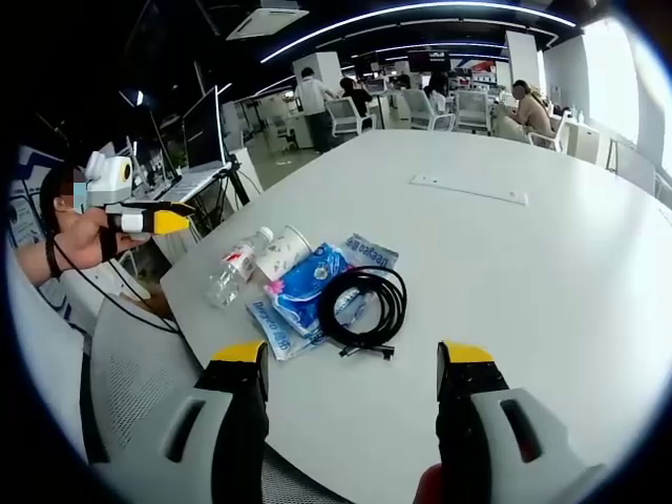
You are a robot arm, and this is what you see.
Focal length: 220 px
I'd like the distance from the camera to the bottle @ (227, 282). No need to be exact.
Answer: about 33cm
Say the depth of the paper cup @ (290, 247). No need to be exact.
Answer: about 33cm
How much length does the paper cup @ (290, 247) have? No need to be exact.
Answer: about 8cm
